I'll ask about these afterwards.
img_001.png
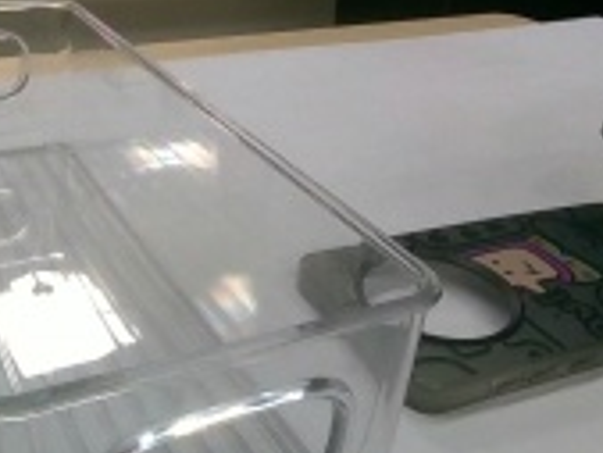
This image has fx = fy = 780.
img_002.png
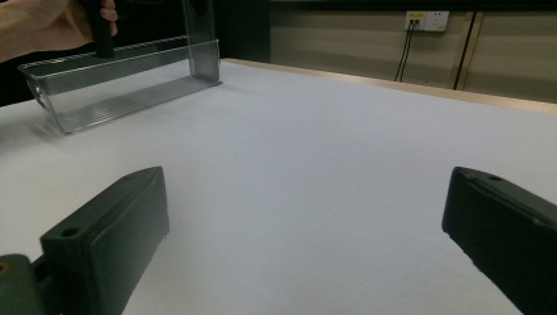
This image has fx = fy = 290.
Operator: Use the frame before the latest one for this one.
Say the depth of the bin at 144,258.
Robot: 29.1 centimetres.
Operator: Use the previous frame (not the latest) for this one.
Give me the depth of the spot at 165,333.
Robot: 25.8 centimetres.
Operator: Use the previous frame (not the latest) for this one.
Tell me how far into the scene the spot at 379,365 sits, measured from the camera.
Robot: 16.2 centimetres.
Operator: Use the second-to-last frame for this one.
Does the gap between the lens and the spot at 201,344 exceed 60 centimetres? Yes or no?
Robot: No.
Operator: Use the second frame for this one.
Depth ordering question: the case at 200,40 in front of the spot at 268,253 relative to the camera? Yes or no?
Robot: No.
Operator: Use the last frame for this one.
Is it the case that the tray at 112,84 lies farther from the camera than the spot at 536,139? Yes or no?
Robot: Yes.
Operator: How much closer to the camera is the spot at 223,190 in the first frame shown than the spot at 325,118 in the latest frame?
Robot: 11.5 centimetres.
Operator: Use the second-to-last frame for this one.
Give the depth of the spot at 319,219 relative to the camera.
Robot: 19.4 centimetres.
